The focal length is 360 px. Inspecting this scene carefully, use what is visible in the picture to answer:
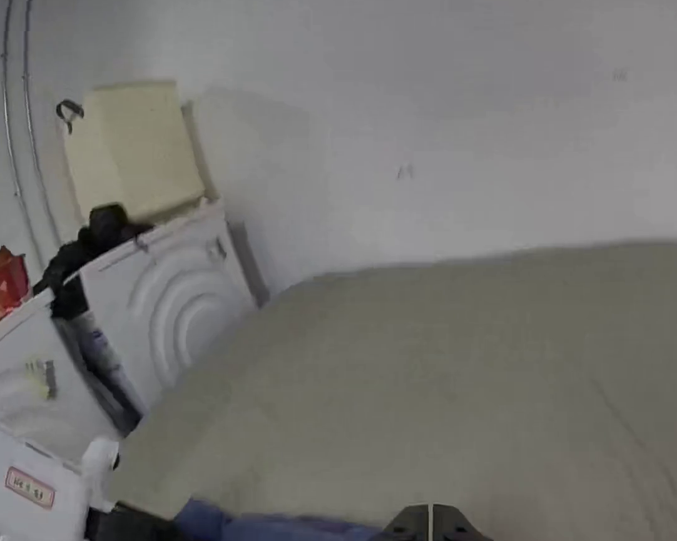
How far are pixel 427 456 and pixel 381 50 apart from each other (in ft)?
3.353

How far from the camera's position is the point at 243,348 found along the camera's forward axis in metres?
0.794

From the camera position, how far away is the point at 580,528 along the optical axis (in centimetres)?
17.7

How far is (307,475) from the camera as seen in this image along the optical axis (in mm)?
355

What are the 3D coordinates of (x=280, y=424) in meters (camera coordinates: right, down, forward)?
(-0.090, 0.209, 0.468)

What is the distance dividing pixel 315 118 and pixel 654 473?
1.149 meters

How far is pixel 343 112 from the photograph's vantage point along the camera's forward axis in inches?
40.42

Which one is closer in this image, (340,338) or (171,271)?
(340,338)

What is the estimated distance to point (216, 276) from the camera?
1.092 m

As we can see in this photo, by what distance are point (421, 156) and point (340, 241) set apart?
376 mm

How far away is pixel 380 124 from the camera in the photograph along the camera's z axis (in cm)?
99.6

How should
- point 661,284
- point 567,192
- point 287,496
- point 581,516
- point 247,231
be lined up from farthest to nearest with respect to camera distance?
point 247,231 → point 567,192 → point 661,284 → point 287,496 → point 581,516

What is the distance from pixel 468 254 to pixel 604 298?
52.9cm

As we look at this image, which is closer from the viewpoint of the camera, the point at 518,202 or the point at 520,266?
the point at 520,266

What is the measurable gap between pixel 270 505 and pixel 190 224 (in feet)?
2.890

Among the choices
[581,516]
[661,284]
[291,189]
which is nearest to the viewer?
[581,516]

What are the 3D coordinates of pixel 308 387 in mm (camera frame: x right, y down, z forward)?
(-52, 179, 539)

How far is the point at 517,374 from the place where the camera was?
15.37 inches

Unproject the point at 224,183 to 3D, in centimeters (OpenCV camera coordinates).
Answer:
(-42.5, -32.7, 128.5)

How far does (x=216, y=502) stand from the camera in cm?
35.5

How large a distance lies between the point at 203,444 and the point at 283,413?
14.0cm

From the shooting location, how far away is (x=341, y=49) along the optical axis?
0.962 meters
